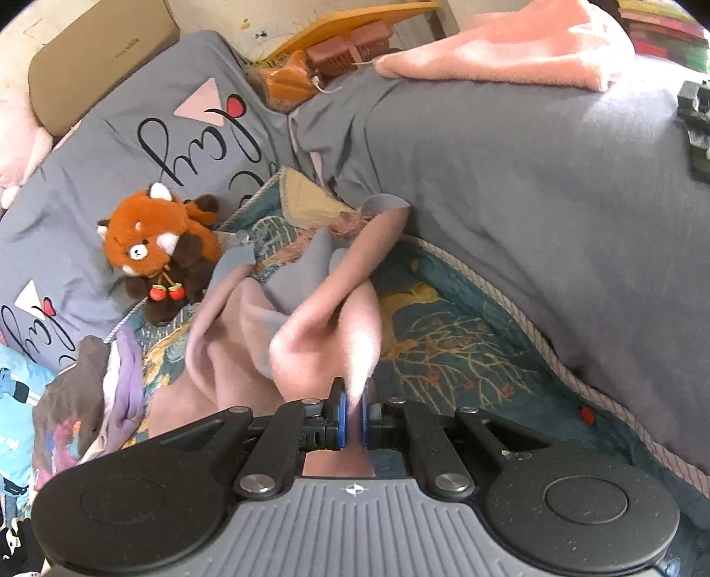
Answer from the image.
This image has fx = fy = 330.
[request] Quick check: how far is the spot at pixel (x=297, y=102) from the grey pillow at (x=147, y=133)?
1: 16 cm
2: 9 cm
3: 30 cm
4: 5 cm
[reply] 3
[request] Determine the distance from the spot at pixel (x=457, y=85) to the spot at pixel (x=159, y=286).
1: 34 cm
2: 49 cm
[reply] 2
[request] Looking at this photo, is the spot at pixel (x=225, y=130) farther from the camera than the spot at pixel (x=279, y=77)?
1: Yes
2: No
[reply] 1
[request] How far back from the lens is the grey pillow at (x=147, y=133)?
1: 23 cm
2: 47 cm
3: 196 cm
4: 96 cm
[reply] 2
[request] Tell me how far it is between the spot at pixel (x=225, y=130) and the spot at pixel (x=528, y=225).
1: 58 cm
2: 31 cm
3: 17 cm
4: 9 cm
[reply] 1
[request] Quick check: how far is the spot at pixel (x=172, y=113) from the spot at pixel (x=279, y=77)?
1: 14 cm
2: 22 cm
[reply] 2
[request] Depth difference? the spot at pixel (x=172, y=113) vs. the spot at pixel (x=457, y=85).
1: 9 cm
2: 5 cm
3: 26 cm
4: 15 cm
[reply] 3
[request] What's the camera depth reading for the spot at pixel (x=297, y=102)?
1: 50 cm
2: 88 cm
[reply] 1
